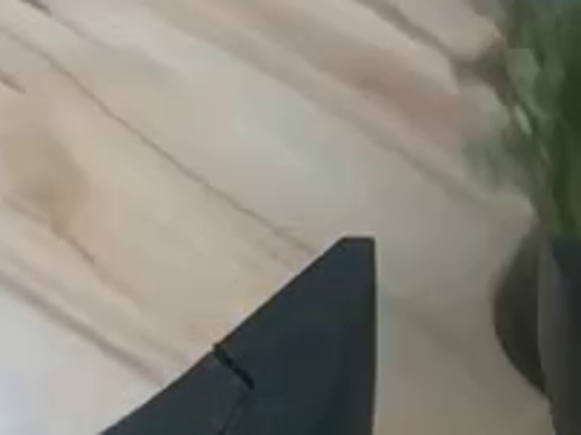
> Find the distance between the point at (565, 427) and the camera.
~3.8 inches.
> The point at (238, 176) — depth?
~13.7 inches.
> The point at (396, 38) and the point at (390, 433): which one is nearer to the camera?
The point at (390, 433).
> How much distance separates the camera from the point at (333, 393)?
~2.8 inches.
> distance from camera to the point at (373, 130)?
~14.9 inches.
